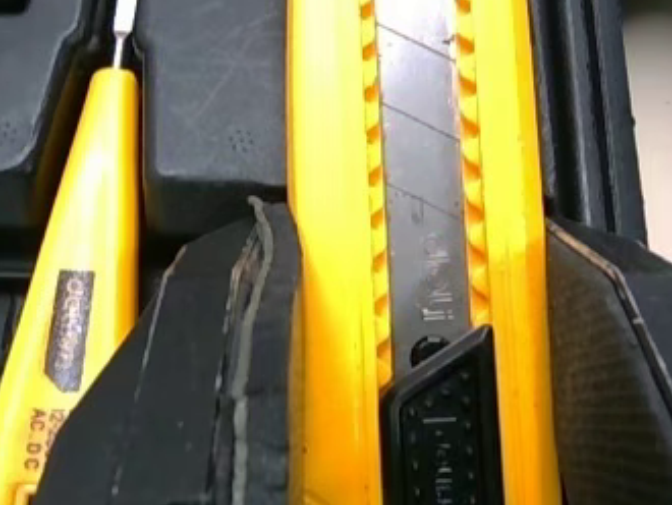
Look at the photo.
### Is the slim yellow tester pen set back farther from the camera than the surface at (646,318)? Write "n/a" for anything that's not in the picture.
Yes

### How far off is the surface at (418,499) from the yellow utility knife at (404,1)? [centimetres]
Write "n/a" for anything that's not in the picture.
6.1 centimeters

